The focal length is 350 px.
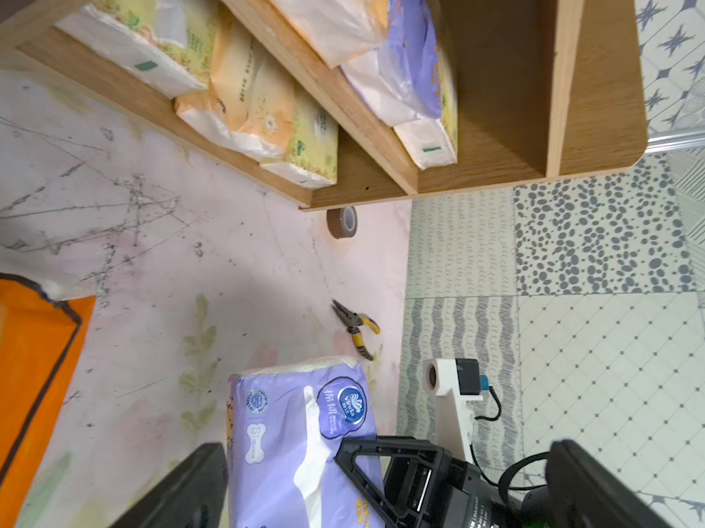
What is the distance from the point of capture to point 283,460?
9.60 inches

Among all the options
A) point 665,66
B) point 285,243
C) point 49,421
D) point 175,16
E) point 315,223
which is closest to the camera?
point 49,421

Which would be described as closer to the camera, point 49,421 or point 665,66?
point 49,421

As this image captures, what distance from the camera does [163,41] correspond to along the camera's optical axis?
0.252 metres

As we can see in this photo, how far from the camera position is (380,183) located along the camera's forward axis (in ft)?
1.437

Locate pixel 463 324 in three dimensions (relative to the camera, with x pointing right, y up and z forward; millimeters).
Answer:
(279, -140, 843)

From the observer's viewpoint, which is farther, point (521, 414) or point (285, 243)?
point (521, 414)

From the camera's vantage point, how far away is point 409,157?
0.392 meters

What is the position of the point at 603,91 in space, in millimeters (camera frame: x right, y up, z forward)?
(251, 161, 323)

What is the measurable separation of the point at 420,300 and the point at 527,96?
2.020 feet

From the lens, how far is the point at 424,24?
268mm

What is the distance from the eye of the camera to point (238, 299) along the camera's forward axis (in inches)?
15.53

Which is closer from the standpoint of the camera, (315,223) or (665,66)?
(315,223)

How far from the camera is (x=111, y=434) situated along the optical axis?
0.283 meters

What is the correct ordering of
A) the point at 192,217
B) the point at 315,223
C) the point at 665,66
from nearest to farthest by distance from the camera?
the point at 192,217, the point at 315,223, the point at 665,66

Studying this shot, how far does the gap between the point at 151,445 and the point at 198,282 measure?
0.134 m

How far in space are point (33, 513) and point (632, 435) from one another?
33.19 inches

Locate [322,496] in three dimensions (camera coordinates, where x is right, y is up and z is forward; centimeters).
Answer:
(-2.0, -15.6, 25.2)

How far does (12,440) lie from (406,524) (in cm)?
23.8

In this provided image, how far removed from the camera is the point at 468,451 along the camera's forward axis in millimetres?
300

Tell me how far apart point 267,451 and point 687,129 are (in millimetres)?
1022

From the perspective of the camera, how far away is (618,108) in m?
0.316

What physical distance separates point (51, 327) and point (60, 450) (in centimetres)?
11.8
